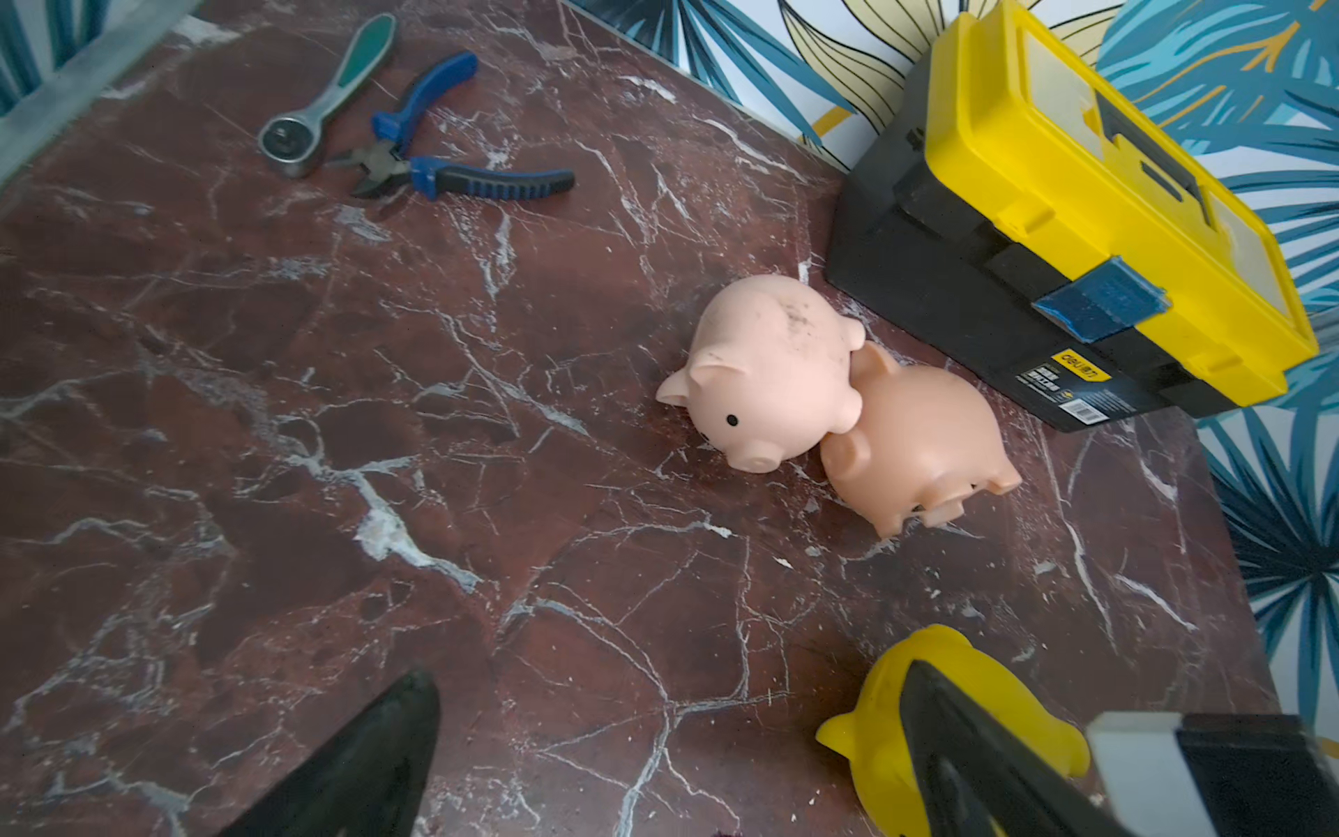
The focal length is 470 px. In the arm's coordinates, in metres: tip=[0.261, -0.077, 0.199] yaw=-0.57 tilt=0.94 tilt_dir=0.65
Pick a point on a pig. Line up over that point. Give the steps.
Pig: pixel (764, 390)
Spot straight below the gripper: (519, 646)
Error right in the picture ≈ 0.103 m
Error up in the picture ≈ 0.122 m
Picture right, in the arm's axes = (cos(yaw), sin(yaw)) = (cos(-0.57), sin(-0.57)) = (0.842, -0.540)
Picture up, in the arm's axes = (-sin(yaw), cos(yaw)) = (0.540, 0.842)
Move = error right * picture right + error up * picture up = 0.103 * (0.842, -0.540) + 0.122 * (0.540, 0.842) = (0.153, 0.047) m
New position = tip + move = (0.261, -0.077) + (0.153, 0.047) = (0.414, -0.030) m
Length of the move = sqrt(0.153^2 + 0.047^2) = 0.160 m
Already lined up (within 0.02 m)? 0.160 >= 0.02, so no
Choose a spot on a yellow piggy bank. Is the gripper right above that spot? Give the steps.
Yellow piggy bank: pixel (862, 734)
Spot straight below the gripper: (519, 646)
Error right in the picture ≈ 0.192 m
Error up in the picture ≈ -0.046 m
Picture right, in the arm's axes = (cos(yaw), sin(yaw)) = (cos(-0.57), sin(-0.57)) = (0.842, -0.540)
Picture up, in the arm's axes = (-sin(yaw), cos(yaw)) = (0.540, 0.842)
Move = error right * picture right + error up * picture up = 0.192 * (0.842, -0.540) + (-0.046) * (0.540, 0.842) = (0.137, -0.142) m
New position = tip + move = (0.261, -0.077) + (0.137, -0.142) = (0.398, -0.219) m
Length of the move = sqrt(0.137^2 + (-0.142)^2) = 0.197 m
Lined up (within 0.02 m)? 0.197 >= 0.02, so no
